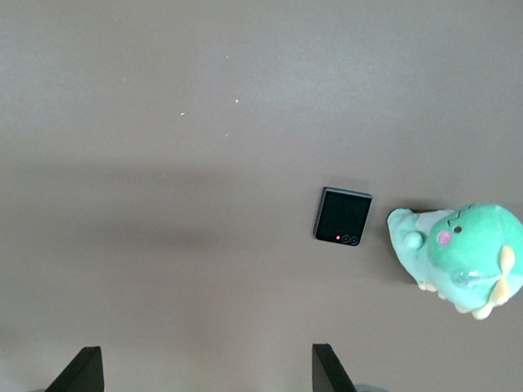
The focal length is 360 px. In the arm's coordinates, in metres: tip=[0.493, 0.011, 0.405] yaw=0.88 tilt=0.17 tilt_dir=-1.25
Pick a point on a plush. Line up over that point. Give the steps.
Plush: pixel (462, 253)
Spot straight below the gripper: (244, 193)
Gap right in the picture ≈ 0.247 m
Gap up in the picture ≈ -0.037 m
Picture right, in the arm's axes = (cos(yaw), sin(yaw)) = (cos(0.88), sin(0.88)) = (0.637, 0.771)
Picture up, in the arm's axes = (-sin(yaw), cos(yaw)) = (-0.771, 0.637)
Move = gap right · picture right + gap up · picture up = 0.247 · (0.637, 0.771) + (-0.037) · (-0.771, 0.637) = (0.186, 0.167) m
New position = tip + move = (0.493, 0.011) + (0.186, 0.167) = (0.679, 0.178) m
Distance to move = √(0.186² + 0.167²) = 0.250 m
Lined up already (within 0.02 m)? 0.250 ≥ 0.02, so no
